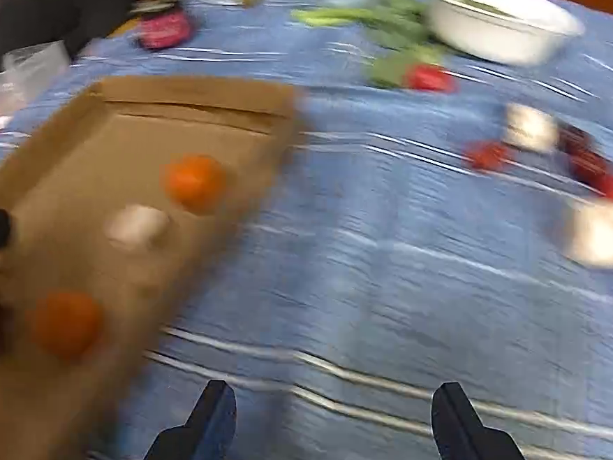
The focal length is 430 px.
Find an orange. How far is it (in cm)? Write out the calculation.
Position in the image: (196, 178)
Opposite edges: (180, 204), (209, 156)
Size in pixels = √((209 - 180)² + (204 - 156)²) = 56 px
Real size ≈ 3.1 cm
Distance = focal length × real size / size in pixels = 430 × 3.1 / 56 = 23.8 cm
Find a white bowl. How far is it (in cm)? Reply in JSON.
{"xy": [533, 30], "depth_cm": 27.0}
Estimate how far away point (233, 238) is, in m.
0.22
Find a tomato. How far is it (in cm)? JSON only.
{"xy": [425, 77], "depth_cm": 27.2}
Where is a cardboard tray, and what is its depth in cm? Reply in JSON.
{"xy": [29, 437], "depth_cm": 15.9}
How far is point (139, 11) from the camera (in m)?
0.37
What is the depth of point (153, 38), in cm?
38.9
